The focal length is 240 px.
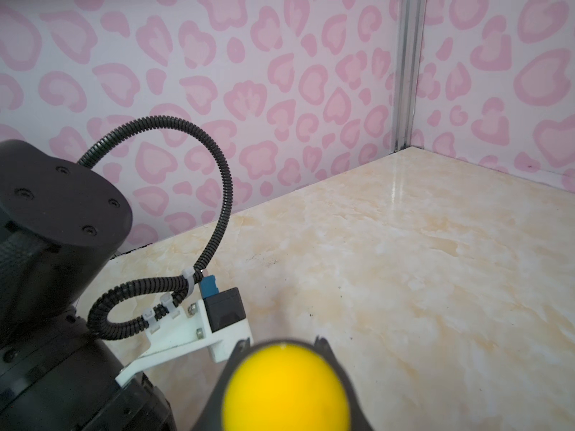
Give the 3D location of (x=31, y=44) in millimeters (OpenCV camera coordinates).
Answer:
(-367, -230, 334)

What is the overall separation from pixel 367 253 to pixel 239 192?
32.7 cm

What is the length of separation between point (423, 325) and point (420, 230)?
14.8cm

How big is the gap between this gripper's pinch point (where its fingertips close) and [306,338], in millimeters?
167

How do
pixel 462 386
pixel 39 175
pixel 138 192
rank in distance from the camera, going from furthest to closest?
pixel 138 192 → pixel 462 386 → pixel 39 175

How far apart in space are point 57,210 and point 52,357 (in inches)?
3.19

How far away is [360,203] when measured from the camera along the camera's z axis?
42.8 centimetres

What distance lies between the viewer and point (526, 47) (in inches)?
15.38

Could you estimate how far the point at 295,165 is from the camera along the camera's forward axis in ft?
1.897

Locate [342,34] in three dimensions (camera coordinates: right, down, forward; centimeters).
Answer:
(11.2, -34.6, 49.7)

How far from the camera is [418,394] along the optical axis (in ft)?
0.642

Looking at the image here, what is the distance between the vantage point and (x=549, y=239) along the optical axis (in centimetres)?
30.0

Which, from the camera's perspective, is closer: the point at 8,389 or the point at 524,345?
the point at 8,389

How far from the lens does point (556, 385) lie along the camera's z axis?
0.617 ft

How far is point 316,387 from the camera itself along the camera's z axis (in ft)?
0.221

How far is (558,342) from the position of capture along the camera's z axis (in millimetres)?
211

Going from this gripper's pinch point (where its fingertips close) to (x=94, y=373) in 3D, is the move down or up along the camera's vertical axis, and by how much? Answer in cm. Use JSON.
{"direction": "down", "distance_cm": 3.5}

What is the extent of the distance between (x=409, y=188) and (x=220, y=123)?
14.77 inches

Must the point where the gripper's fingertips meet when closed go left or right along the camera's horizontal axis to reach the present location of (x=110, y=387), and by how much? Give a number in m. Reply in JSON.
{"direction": "left", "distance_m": 0.099}

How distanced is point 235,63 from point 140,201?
0.312 meters

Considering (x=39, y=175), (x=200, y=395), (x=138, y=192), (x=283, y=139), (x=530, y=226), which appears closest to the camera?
(x=39, y=175)

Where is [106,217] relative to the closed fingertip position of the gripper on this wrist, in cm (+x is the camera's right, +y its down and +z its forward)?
(-8.9, -5.0, 2.7)

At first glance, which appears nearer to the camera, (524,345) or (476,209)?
(524,345)

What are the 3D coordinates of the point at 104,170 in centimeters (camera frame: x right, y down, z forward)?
(-33.7, -7.8, 43.2)

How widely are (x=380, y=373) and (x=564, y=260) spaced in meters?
0.246

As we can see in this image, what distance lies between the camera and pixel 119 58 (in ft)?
1.240
